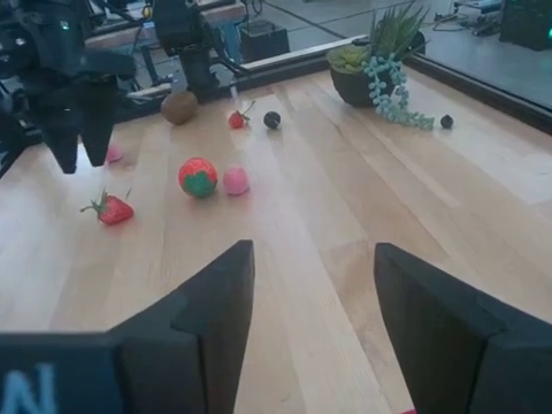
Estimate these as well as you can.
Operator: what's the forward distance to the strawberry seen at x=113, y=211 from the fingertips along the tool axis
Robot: roughly 10.9 in
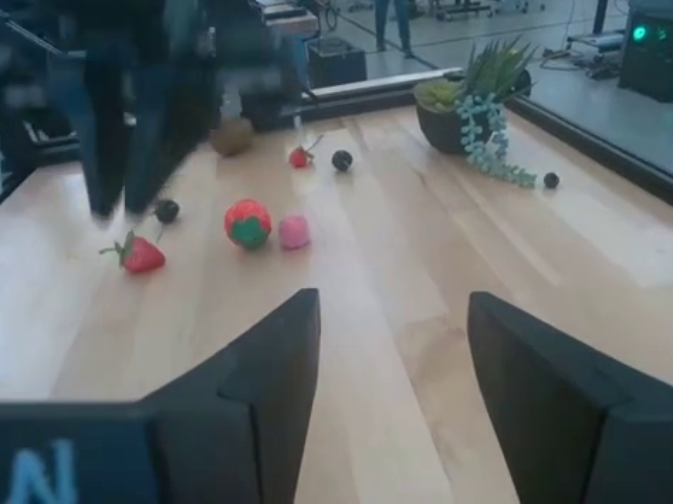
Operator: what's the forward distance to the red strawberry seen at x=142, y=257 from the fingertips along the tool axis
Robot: roughly 11.0 in
